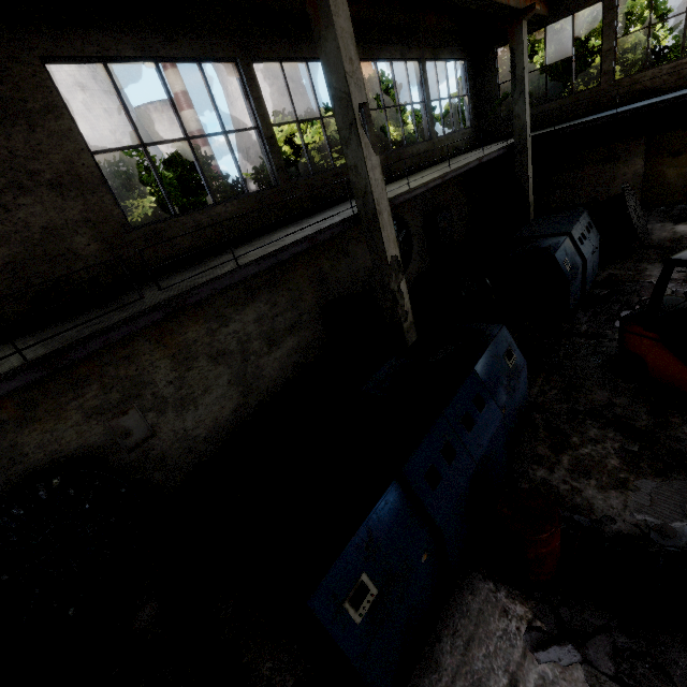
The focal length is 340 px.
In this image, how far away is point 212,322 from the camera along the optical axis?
24.9 ft

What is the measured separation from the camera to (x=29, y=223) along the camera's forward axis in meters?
5.28

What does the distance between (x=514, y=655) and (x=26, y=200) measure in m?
8.74

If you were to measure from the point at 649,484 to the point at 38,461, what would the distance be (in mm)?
9274

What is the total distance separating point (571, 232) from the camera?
9.09 metres

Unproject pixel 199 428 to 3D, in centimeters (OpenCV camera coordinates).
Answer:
(-320, 189, 762)

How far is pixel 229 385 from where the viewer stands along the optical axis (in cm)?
806

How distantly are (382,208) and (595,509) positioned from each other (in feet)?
19.7

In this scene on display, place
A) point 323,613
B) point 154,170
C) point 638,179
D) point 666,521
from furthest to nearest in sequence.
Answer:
point 638,179 → point 154,170 → point 666,521 → point 323,613

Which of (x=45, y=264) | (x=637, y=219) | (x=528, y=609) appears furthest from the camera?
(x=637, y=219)

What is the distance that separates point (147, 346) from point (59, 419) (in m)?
1.80

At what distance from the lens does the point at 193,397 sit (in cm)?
746

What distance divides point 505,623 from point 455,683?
0.81 m

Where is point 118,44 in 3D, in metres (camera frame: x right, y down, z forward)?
(-3.85, -5.12, 5.88)

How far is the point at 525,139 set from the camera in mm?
12812

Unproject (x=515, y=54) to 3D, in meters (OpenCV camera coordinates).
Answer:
(5.92, -9.94, 11.80)

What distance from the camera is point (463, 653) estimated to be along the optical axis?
12.3 ft

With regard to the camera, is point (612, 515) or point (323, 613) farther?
point (612, 515)

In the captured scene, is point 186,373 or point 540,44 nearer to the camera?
point 186,373

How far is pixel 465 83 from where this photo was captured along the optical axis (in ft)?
50.2

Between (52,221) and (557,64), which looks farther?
(557,64)

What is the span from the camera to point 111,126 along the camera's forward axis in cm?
6006

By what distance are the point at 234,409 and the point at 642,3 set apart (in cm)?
4176
